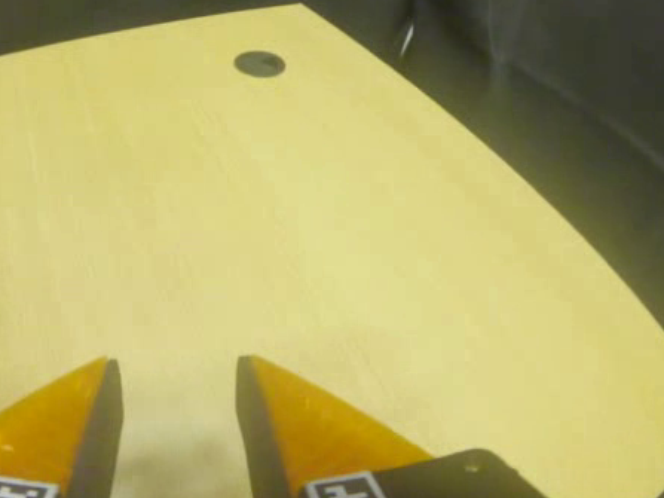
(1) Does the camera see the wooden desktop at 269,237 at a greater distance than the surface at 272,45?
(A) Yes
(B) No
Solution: B
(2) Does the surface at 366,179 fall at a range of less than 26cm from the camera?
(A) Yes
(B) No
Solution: B
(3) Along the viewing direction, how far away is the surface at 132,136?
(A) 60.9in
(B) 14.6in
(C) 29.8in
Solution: B
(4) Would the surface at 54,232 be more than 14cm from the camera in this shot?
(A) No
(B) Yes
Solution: B
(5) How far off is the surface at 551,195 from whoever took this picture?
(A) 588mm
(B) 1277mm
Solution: A
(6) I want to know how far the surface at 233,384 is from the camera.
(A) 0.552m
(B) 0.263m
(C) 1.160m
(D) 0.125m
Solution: B
